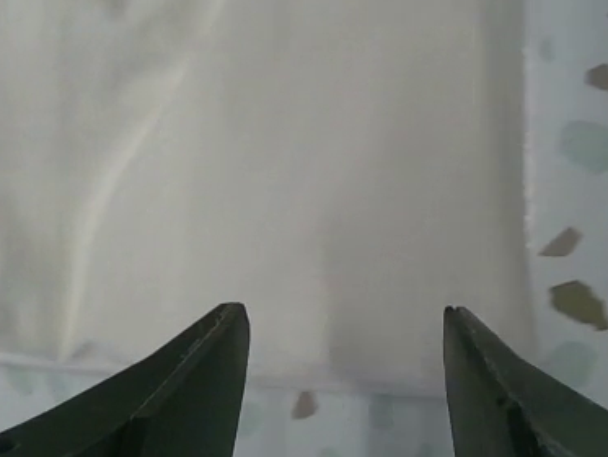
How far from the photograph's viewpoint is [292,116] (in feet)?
0.773

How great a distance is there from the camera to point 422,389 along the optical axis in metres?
0.210

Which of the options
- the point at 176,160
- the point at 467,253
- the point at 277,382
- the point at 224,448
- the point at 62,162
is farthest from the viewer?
the point at 62,162

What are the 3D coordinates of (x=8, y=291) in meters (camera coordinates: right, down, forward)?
(-0.126, 0.027, 0.289)

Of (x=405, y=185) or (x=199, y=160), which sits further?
(x=199, y=160)

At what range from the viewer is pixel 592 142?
0.626ft

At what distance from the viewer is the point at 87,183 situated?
27.4cm

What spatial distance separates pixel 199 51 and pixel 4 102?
10.1 centimetres

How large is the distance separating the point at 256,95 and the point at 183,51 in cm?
3.9

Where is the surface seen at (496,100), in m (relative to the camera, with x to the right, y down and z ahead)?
(0.064, -0.042, 0.204)

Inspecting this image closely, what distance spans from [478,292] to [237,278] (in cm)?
9.0

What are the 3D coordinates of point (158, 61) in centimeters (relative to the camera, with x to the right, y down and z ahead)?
(-5.8, -6.7, 26.2)

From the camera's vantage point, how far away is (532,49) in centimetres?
20.0

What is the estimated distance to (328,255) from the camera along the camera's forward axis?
227 mm

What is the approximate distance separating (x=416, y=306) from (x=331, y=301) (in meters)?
0.031

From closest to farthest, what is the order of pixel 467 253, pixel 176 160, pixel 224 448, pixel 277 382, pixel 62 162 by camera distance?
pixel 224 448, pixel 467 253, pixel 277 382, pixel 176 160, pixel 62 162

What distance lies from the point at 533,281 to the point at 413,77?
0.264ft

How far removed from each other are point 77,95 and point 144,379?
206 mm

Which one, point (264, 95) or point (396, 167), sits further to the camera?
point (264, 95)

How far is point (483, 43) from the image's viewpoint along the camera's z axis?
20.7 cm

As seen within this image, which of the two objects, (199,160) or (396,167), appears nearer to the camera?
(396,167)

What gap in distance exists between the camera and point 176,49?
0.849ft

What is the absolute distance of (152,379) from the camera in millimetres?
101
